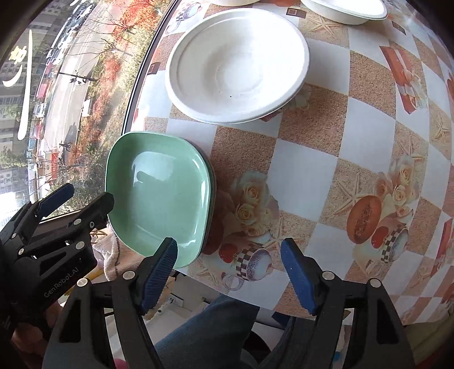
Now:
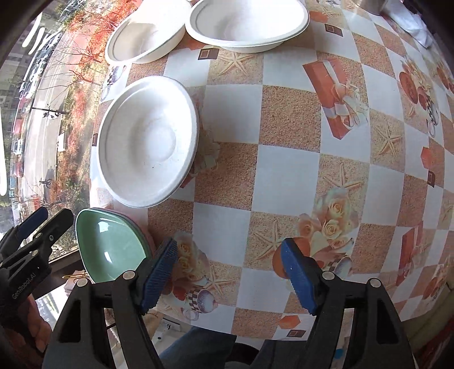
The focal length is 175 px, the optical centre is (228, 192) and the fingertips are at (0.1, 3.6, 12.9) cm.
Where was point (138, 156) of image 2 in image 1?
[213, 83]
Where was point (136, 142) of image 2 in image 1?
[214, 69]
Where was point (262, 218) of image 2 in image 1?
[347, 167]
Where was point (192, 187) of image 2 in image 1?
[277, 122]
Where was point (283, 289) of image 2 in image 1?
[349, 255]
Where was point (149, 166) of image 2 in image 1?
[226, 94]
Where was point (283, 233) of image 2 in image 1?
[363, 188]
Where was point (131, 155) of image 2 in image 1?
[206, 80]
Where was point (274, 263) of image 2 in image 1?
[349, 222]
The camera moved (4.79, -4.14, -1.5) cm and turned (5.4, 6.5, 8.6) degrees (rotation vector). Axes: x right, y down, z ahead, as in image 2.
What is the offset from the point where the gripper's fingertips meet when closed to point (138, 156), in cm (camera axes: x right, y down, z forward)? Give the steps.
Same point in image 1: (213, 83)
Lens distortion: too large to triangulate
Estimated depth: about 14.5 cm
Right of the camera: about -8.3 cm
Down from the camera: about -3.4 cm
Offset = (right, down, depth) - fingertips = (-8.3, -3.4, 14.5) - (0.1, 3.6, 12.9) = (-8.4, -7.0, 1.6) cm
Between the fingers? no
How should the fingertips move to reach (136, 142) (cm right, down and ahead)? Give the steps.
Same point in image 1: (214, 69)
Lens distortion: too large to triangulate
Estimated depth: about 14.3 cm
Right of the camera: about -8.5 cm
Down from the camera: about -4.7 cm
Offset = (right, down, depth) - fingertips = (-8.5, -4.7, 14.3) - (0.1, 3.6, 12.9) = (-8.6, -8.3, 1.4) cm
Between the fingers? no
